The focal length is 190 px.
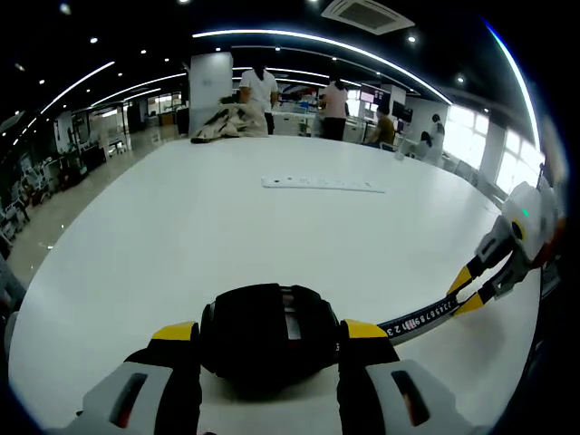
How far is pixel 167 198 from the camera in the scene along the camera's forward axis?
32.5 cm

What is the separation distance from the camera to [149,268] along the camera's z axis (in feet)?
0.636

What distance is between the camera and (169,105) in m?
4.177

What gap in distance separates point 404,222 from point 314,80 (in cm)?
674.1

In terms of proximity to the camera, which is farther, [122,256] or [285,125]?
[285,125]

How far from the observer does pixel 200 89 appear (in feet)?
12.980

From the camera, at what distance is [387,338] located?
7.4cm

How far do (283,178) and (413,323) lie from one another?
0.365 metres

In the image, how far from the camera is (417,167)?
78.1 cm

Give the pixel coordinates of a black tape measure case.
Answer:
[268, 333]

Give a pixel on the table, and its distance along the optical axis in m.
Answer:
(259, 231), 0.267 m

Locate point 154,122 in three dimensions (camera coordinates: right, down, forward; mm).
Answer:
(-3746, -3201, 4246)

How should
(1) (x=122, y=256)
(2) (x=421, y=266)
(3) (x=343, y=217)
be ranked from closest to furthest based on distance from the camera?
(1) (x=122, y=256) < (2) (x=421, y=266) < (3) (x=343, y=217)

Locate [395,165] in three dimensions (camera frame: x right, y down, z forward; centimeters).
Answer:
(50.2, -27.6, 69.0)

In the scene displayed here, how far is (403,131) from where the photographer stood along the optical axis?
128.30 inches

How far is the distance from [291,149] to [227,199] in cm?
40.9

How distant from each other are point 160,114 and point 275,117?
4199 mm

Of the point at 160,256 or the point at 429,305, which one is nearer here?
the point at 429,305

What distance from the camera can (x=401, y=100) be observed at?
4507 mm
